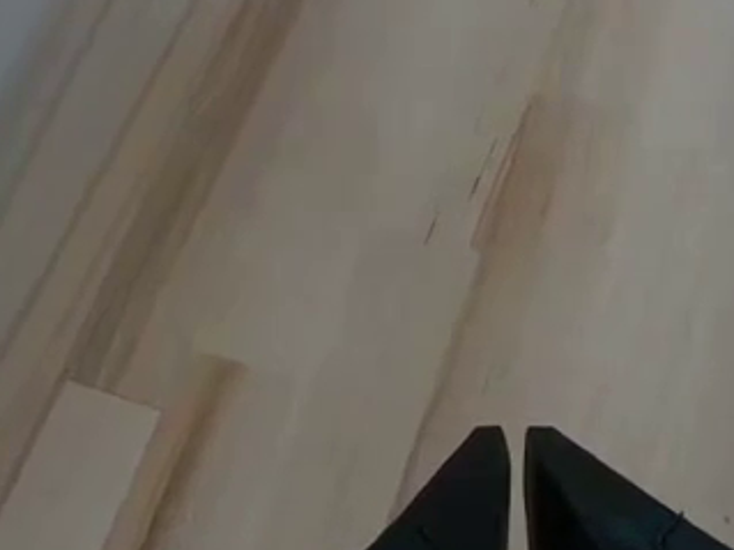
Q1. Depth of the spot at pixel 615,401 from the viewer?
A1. 24.3 cm.

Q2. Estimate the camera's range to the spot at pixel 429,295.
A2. 27.4 cm.

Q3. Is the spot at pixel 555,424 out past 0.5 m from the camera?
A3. No.

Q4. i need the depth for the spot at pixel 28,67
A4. 35.8 cm.

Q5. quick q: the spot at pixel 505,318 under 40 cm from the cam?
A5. Yes.

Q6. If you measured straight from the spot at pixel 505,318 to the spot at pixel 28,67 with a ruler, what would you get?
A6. 24.4 cm.

